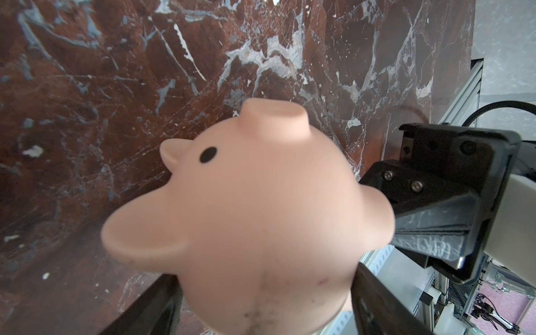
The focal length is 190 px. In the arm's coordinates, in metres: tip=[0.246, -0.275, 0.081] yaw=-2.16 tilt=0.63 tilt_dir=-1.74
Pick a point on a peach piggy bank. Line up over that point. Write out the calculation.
Peach piggy bank: at (261, 222)
Going straight down, the gripper lands at: (267, 273)
Offset right in the image ≈ -0.015 m
Offset up in the image ≈ 0.040 m
Image right, in the arm's axes = (cos(yaw), sin(yaw)) = (cos(-2.16), sin(-2.16)) = (-0.556, -0.831)
Image up, in the arm's axes = (-sin(yaw), cos(yaw)) = (0.831, -0.556)
Move = offset right × image right + offset up × image up = -0.015 × (-0.556, -0.831) + 0.040 × (0.831, -0.556) = (0.042, -0.010) m
Goal = tip + move = (0.246, -0.275) + (0.042, -0.010) = (0.288, -0.285) m
Length of the move = √(0.042² + (-0.010)²) = 0.043 m
Lined up to begin with (within 0.02 m)? 0.043 ≥ 0.02, so no
